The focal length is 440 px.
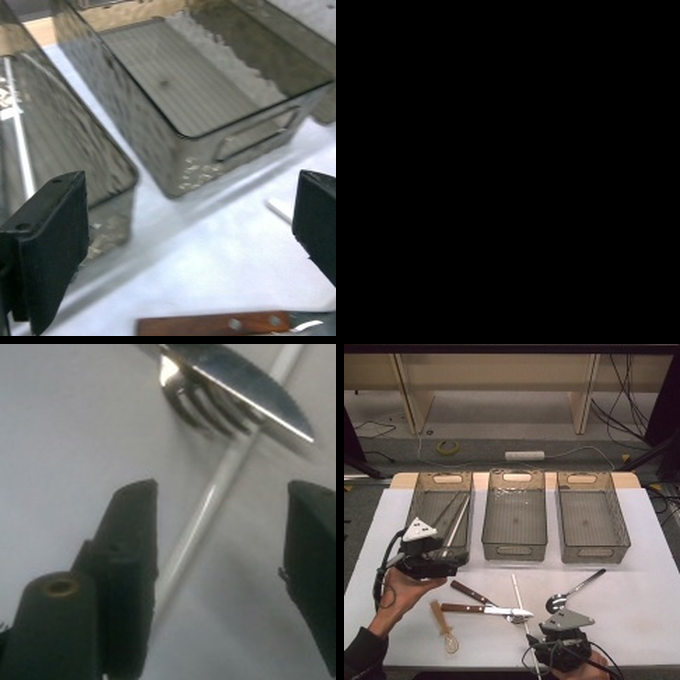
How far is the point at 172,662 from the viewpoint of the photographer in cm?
12.2

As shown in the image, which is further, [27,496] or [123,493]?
[27,496]

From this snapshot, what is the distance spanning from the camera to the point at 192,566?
0.434 ft

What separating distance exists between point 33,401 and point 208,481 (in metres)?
0.076

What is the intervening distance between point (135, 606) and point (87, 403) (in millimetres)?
107

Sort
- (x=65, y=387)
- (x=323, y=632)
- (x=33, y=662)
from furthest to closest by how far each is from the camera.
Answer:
1. (x=65, y=387)
2. (x=323, y=632)
3. (x=33, y=662)

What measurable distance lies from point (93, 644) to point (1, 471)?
4.44 inches

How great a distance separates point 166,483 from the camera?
145mm

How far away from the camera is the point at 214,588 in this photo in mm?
129

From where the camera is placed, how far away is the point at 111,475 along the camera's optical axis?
14.8 cm

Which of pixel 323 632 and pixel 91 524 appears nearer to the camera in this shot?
pixel 323 632

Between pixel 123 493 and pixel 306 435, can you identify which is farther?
pixel 306 435

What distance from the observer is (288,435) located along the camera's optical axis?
0.145 m

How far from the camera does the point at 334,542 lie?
0.075 metres

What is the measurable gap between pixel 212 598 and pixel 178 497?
3.4 centimetres

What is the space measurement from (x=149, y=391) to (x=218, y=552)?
0.221 feet

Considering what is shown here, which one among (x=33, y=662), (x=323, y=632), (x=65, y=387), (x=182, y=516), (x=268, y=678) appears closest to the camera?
(x=33, y=662)

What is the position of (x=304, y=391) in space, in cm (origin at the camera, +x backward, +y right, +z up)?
(-15.3, 4.9, 4.3)

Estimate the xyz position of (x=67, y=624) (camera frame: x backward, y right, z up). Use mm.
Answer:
(-61, -14, -15)

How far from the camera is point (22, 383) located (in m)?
0.170

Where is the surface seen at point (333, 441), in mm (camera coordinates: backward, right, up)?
(-144, 55, 24)

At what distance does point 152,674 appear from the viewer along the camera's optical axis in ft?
0.398

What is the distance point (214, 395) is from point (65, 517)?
0.220 feet
